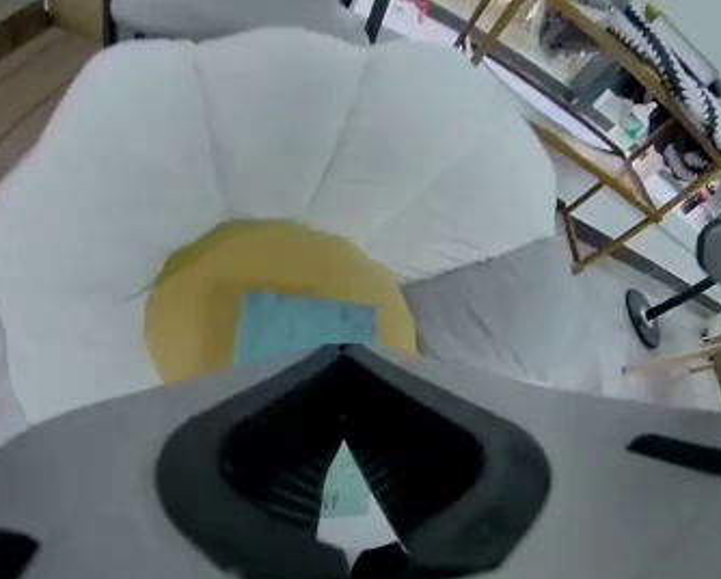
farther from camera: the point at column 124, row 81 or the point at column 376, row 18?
the point at column 376, row 18

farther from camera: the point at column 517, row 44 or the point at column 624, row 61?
the point at column 517, row 44

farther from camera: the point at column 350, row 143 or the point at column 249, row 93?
the point at column 350, row 143

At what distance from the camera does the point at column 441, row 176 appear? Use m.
roughly 0.51 meters

